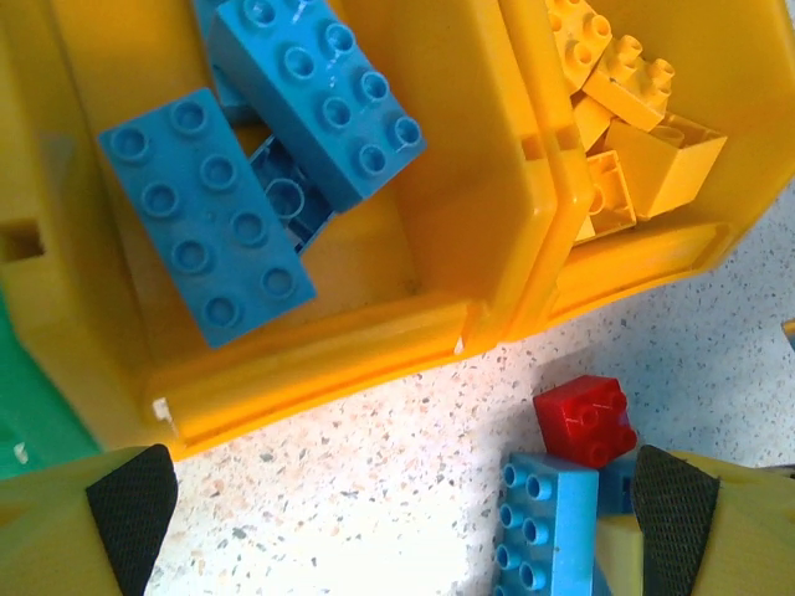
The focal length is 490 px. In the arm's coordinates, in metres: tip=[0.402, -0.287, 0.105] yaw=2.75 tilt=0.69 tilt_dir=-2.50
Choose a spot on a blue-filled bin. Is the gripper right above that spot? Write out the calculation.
Blue-filled bin: at (373, 347)
Spot straight below the gripper: (309, 415)
Gap right in the picture ≈ 0.010 m
Gap up in the picture ≈ 0.025 m
Picture right, in the arm's axes = (cos(yaw), sin(yaw)) = (cos(2.75), sin(2.75)) = (-0.924, 0.382)
Picture up, in the arm's axes = (-sin(yaw), cos(yaw)) = (-0.382, -0.924)
Move = gap right × picture right + gap up × picture up = 0.010 × (-0.924, 0.382) + 0.025 × (-0.382, -0.924) = (-0.019, -0.019) m
Target = tip + move = (0.402, -0.287) + (-0.019, -0.019) = (0.383, -0.306) m
Distance to move = √((-0.019)² + (-0.019)²) = 0.027 m
Lined up (within 0.02 m)? 0.027 ≥ 0.02, so no
